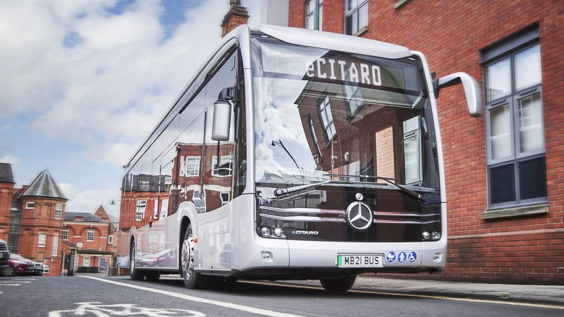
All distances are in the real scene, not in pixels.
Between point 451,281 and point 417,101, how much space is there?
13.9 feet

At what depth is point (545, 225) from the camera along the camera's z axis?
30.6 ft

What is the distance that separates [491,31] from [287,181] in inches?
217

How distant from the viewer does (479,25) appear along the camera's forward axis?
1120 cm

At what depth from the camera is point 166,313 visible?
4.68m

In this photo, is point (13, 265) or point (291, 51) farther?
point (13, 265)

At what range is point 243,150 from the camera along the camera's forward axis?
738cm

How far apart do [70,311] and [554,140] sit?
23.9 ft

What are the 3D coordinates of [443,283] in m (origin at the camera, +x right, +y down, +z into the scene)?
(2.55, 1.98, 10.37)

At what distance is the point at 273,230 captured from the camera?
280 inches

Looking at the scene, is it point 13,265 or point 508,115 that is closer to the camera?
point 508,115

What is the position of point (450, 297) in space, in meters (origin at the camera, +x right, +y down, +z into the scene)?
(2.07, 1.71, 8.08)

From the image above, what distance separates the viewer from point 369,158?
7.63 m

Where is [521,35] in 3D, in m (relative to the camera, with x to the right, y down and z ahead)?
(3.81, -1.96, 10.41)

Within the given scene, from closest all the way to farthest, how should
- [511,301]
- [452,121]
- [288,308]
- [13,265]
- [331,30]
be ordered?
[288,308] → [511,301] → [452,121] → [331,30] → [13,265]

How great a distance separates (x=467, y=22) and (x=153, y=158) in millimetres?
6399

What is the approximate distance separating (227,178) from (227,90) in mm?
1050

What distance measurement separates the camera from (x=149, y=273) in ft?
50.1

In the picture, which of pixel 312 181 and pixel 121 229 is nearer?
pixel 312 181

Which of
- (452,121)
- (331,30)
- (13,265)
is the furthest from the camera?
(13,265)

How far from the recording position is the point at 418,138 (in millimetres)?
7992

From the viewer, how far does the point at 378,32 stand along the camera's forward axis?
14.4m

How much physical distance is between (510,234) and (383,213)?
3.42 metres
